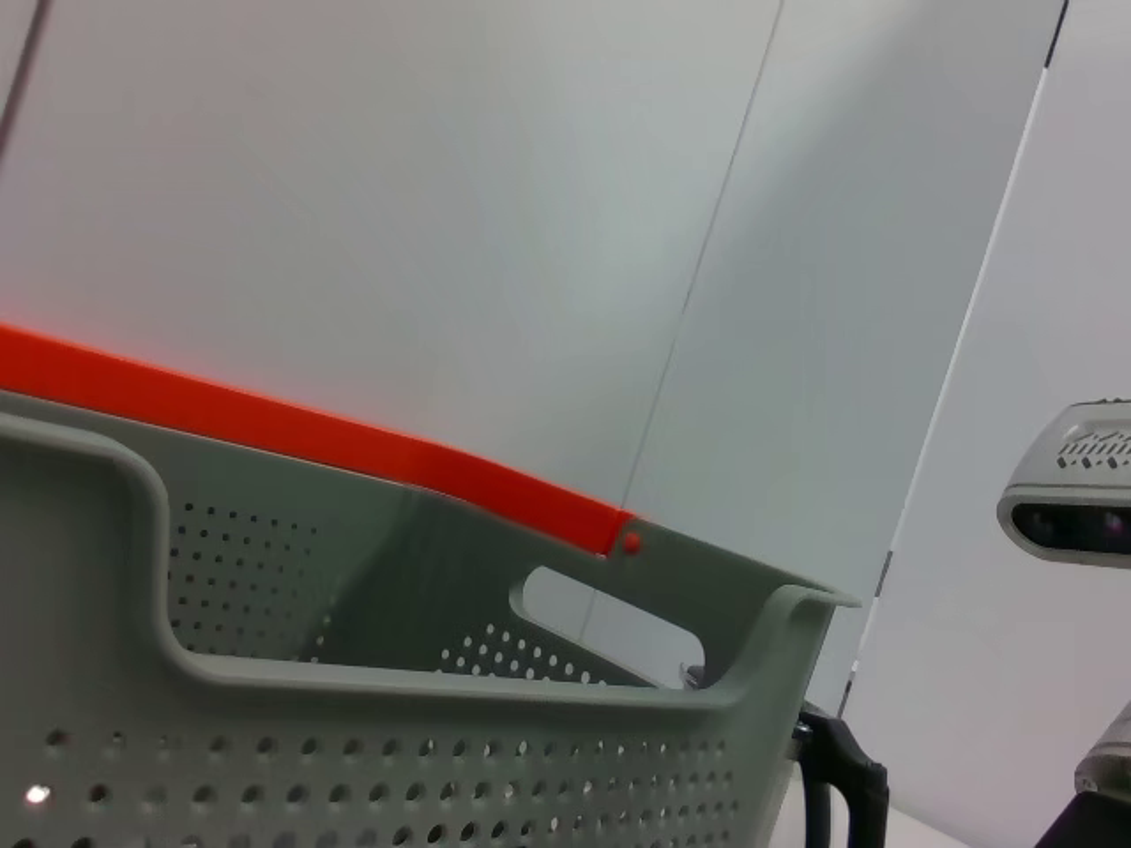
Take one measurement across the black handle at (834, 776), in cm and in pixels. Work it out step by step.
Actual span ≈ 4.1 cm
Edges: (803, 780), (886, 772)
Span in the image = √((886 - 803)² + (780 - 772)²) = 83 px
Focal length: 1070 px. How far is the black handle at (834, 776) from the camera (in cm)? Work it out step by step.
Distance from the camera = focal length · actual span / span in the image = 1070 · 4.1 / 83 = 52.9 cm
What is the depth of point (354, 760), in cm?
23.1
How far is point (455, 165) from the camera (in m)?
0.523
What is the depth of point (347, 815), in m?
0.233
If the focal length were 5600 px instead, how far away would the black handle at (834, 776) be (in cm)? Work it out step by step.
Distance from the camera = focal length · actual span / span in the image = 5600 · 4.1 / 83 = 276.6 cm
